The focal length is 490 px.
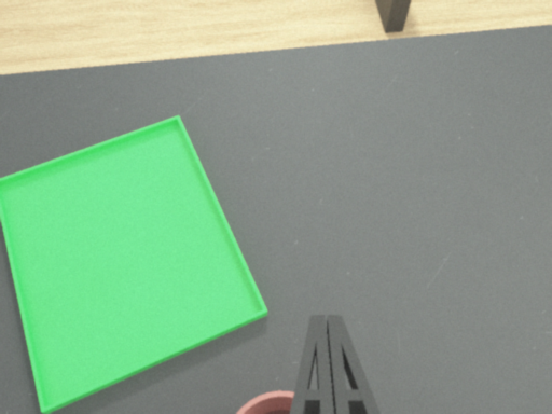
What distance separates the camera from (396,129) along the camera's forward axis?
497 mm

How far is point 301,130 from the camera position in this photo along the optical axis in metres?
0.498

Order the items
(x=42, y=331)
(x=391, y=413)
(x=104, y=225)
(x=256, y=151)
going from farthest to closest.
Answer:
1. (x=256, y=151)
2. (x=104, y=225)
3. (x=42, y=331)
4. (x=391, y=413)

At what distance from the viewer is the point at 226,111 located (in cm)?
51.1

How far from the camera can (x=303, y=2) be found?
6.085 ft

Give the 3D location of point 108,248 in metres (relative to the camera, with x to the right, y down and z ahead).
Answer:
(-0.150, 0.037, 0.436)

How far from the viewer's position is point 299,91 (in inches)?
20.58

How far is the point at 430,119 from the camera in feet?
1.651

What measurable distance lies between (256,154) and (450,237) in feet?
0.653

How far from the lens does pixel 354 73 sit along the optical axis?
1.749ft

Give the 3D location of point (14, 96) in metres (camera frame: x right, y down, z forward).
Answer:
(-0.280, -0.119, 0.524)

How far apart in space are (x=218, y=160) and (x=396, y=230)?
0.184m

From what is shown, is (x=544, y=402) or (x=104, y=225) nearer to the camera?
(x=544, y=402)

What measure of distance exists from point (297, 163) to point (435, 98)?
168mm

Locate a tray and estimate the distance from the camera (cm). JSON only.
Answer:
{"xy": [121, 261], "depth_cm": 43.0}

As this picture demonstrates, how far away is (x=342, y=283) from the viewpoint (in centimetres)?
42.1

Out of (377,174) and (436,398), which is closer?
(436,398)

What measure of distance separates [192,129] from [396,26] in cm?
146.1
